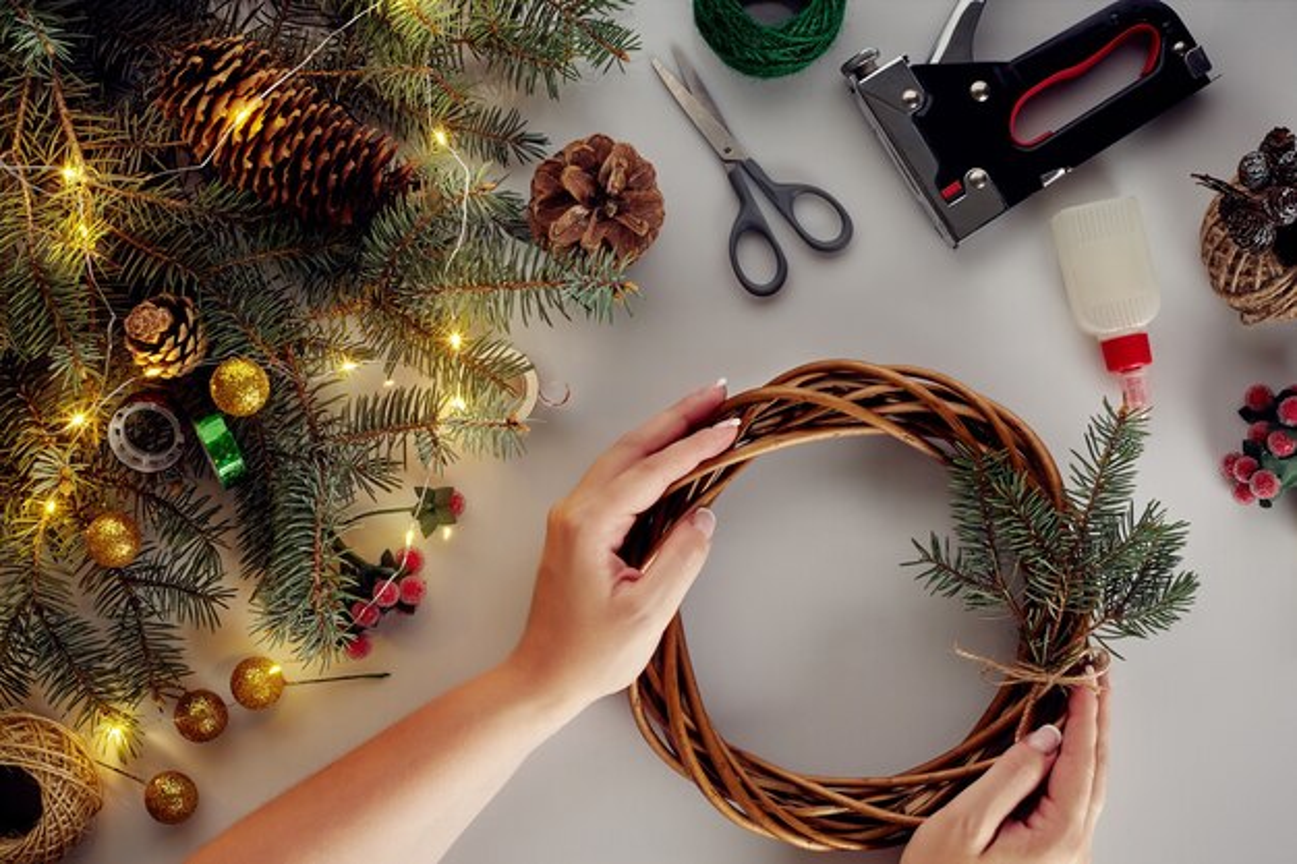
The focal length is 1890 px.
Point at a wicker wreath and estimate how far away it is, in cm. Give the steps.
Pixel: (672, 672)
Opposite edges: (792, 842), (879, 369)
Apparent span = √((879 − 792)² + (842 − 369)²) = 481 px
Real span ≈ 25.4 cm
Distance = focal length × real span / apparent span = 1890 × 25.4 / 481 = 99.8 cm
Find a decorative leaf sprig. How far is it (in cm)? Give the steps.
Pixel: (1063, 548)
Opposite edges: (914, 541), (1196, 577)
Apparent span = √((1196 − 914)² + (577 − 541)²) = 284 px
Real span ≈ 14.4 cm
Distance = focal length × real span / apparent span = 1890 × 14.4 / 284 = 95.8 cm
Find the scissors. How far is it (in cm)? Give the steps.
Pixel: (748, 177)
Opposite edges: (655, 59), (819, 251)
Apparent span = √((819 − 655)² + (251 − 59)²) = 253 px
Real span ≈ 14.4 cm
Distance = focal length × real span / apparent span = 1890 × 14.4 / 253 = 107.6 cm
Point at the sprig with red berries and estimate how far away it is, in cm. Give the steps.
Pixel: (394, 570)
Opposite edges: (347, 655), (448, 487)
Apparent span = √((448 − 347)² + (655 − 487)²) = 196 px
Real span ≈ 11.0 cm
Distance = focal length × real span / apparent span = 1890 × 11.0 / 196 = 106.1 cm
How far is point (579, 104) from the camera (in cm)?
109.9
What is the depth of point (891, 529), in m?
1.055
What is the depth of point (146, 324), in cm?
94.9
